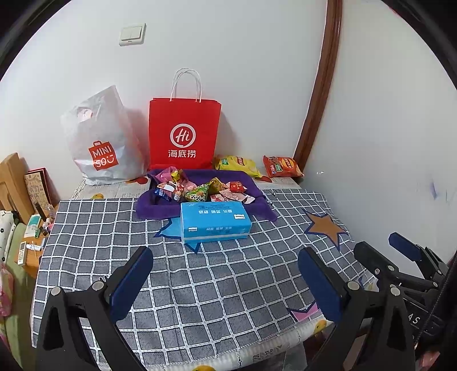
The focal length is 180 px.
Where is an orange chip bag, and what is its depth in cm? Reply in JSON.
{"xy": [276, 166], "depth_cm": 75.9}
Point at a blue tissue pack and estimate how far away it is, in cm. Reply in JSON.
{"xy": [205, 222], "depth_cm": 37.6}
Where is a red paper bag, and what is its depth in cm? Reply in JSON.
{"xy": [183, 126], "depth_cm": 52.4}
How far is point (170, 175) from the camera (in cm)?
50.6
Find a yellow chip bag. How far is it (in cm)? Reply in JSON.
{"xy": [229, 163], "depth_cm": 67.9}
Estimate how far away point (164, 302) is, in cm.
25.6
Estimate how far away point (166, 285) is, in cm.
28.4
